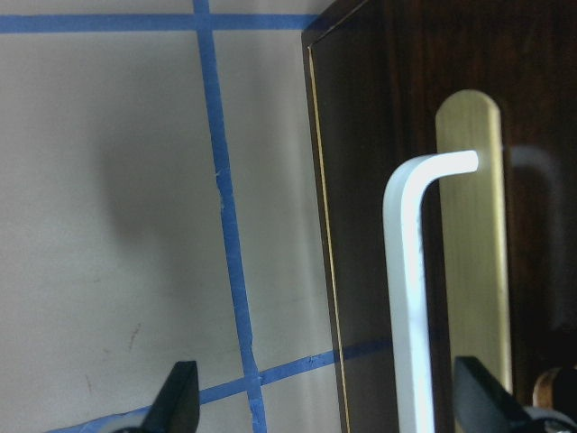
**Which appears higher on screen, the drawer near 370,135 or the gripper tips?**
The drawer near 370,135.

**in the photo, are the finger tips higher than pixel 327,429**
Yes.

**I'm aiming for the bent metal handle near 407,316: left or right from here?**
Right.

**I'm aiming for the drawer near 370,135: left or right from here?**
Right.

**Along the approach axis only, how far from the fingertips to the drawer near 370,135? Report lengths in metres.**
0.067 m.

